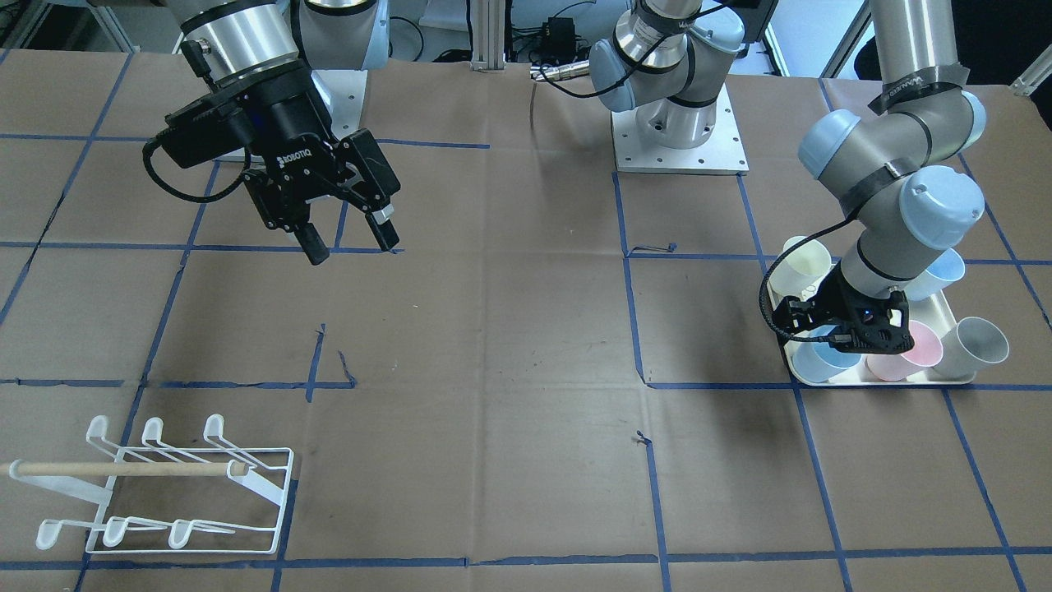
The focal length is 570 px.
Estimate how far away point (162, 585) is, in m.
0.700
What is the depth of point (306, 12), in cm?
90.6
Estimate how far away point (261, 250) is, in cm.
95.2
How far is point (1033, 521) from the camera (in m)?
0.796
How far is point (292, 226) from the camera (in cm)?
54.4
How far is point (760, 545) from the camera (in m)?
0.764
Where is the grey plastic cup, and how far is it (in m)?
(975, 344), 0.879 m
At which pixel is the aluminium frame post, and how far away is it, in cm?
(487, 16), 109.0 cm
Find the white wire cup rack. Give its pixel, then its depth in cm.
(204, 515), 74.4 cm
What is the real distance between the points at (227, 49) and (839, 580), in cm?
89.7
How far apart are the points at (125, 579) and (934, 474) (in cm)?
109.1
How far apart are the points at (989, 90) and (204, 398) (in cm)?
163.8
